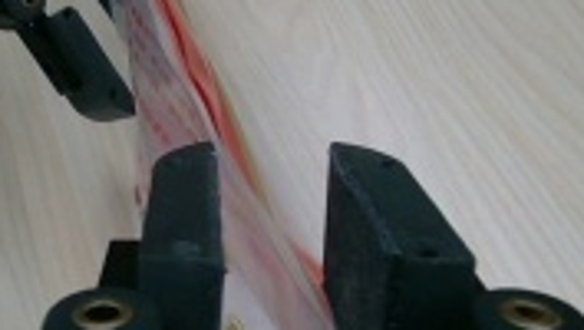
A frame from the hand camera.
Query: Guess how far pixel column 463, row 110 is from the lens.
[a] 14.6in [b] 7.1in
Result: a
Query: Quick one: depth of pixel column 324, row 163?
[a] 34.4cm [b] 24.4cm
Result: a
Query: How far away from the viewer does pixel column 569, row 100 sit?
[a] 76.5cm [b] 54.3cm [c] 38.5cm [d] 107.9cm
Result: c
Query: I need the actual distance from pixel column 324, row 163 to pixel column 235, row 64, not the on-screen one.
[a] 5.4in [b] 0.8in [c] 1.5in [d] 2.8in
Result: d
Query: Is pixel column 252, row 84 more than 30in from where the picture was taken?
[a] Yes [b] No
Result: b
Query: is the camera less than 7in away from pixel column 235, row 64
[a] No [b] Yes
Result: a
